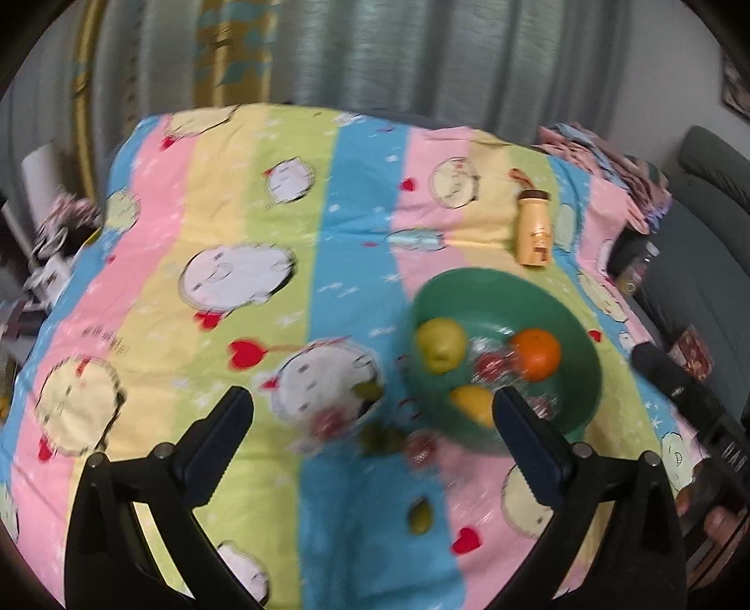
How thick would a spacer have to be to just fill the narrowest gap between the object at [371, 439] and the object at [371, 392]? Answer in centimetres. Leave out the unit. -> 2.5
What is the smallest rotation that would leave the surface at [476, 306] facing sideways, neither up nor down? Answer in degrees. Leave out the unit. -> 20
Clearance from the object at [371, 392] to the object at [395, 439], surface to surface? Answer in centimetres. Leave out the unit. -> 3.4
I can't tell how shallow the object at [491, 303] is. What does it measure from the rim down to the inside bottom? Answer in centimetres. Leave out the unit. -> 7.3
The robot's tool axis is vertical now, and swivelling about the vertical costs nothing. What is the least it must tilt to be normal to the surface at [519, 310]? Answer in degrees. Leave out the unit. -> 75
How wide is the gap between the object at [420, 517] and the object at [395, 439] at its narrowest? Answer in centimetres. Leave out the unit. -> 4.5
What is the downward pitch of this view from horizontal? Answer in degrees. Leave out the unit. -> 43
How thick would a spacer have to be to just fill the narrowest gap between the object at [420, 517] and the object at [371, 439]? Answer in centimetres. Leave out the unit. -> 5.1
